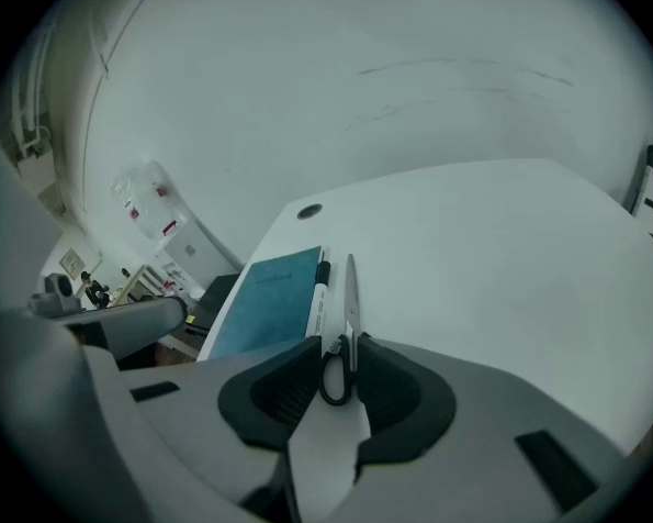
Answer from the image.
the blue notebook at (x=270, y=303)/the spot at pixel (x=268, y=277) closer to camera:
the blue notebook at (x=270, y=303)
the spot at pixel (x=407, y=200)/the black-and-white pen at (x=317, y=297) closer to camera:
the black-and-white pen at (x=317, y=297)
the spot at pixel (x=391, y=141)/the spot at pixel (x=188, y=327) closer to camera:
the spot at pixel (x=391, y=141)
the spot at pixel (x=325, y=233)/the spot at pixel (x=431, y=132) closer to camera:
the spot at pixel (x=325, y=233)
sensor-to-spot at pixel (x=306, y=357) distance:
89 mm
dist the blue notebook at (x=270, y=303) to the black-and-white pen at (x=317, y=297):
70 mm
